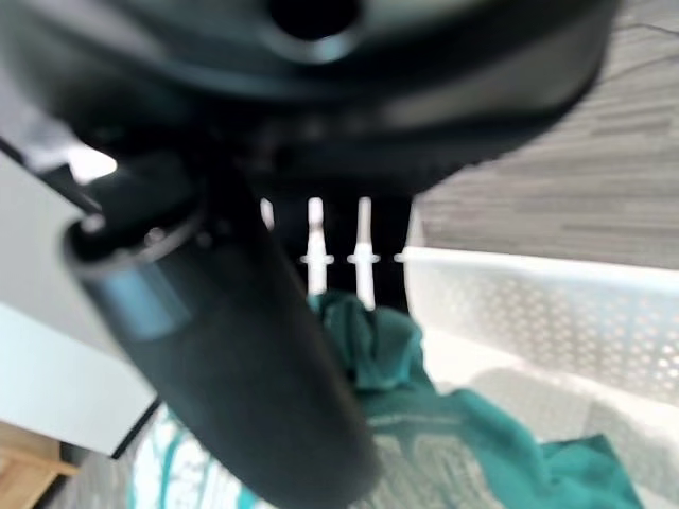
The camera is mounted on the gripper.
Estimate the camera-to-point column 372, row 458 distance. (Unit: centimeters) 7.5 centimeters
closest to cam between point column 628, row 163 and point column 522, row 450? Point column 522, row 450
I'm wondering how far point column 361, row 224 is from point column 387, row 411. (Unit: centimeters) 6.0 centimeters
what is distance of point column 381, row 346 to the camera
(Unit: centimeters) 9.6 centimeters
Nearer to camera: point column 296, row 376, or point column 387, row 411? Point column 296, row 376
